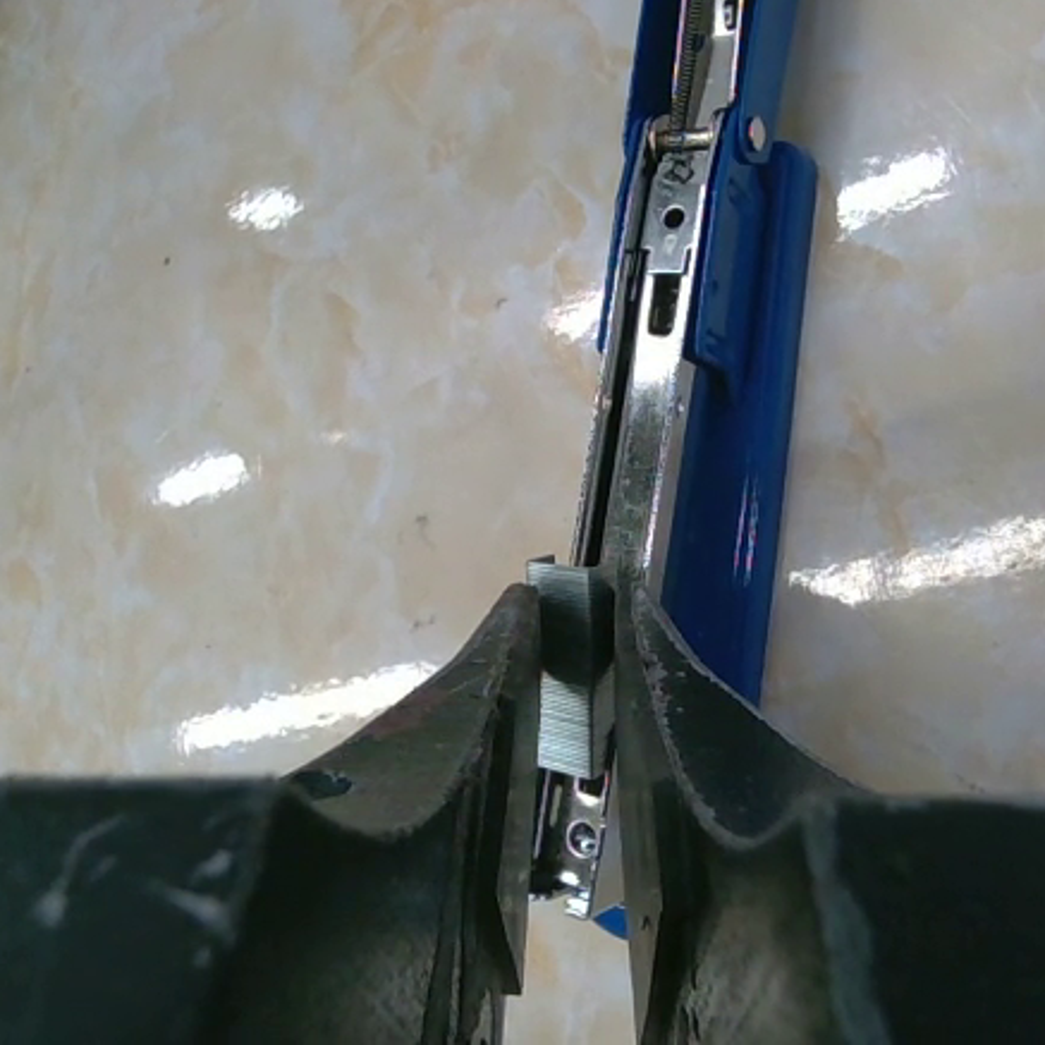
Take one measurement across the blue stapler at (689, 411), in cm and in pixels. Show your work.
Physical size ≈ 3.7 cm
Endpoints: (595, 400), (790, 423)
Size in pixels = √((790 − 595)² + (423 − 400)²) = 196 px
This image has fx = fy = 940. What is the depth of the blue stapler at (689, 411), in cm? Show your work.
Depth = focal length × physical size / size in pixels = 940 × 3.7 / 196 = 17.7 cm
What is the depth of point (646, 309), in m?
0.165
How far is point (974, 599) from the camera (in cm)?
15.7
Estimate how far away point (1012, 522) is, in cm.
15.6
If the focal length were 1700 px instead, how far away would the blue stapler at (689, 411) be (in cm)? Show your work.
Depth = focal length × physical size / size in pixels = 1700 × 3.7 / 196 = 32.1 cm
